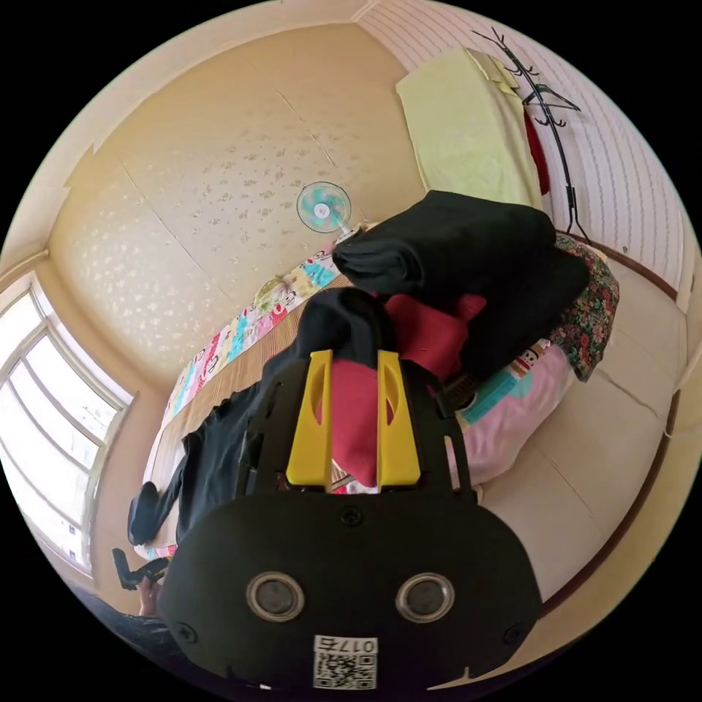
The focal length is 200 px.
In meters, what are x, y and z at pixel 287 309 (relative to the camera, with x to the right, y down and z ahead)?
(-0.330, -0.246, 1.030)

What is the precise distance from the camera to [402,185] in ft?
4.445

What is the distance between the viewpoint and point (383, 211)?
57.18 inches

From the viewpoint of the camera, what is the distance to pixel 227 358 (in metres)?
1.064

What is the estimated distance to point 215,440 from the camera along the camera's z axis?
60.1cm

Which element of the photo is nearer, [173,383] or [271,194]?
[271,194]

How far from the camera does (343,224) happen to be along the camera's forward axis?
125.8 cm

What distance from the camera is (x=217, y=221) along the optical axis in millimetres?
1140

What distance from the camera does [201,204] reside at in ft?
3.338

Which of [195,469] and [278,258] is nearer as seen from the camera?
[195,469]

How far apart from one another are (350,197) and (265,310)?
110.1cm

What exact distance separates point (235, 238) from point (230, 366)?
1027 millimetres

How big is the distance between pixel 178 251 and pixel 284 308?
1.121 meters

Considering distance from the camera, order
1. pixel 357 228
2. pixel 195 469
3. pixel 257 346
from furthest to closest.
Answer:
pixel 357 228, pixel 257 346, pixel 195 469

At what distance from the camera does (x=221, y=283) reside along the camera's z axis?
55.00 inches

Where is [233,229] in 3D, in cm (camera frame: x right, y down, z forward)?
(-87.2, -95.3, 121.4)

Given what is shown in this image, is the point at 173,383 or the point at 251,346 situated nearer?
the point at 251,346

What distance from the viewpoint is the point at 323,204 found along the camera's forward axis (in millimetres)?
1071

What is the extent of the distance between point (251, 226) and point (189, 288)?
0.720m

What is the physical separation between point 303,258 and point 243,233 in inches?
20.13

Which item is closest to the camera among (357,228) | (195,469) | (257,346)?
(195,469)

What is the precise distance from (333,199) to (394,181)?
2.423 feet

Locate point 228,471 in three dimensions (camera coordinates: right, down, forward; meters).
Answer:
(-0.340, 0.321, 0.461)
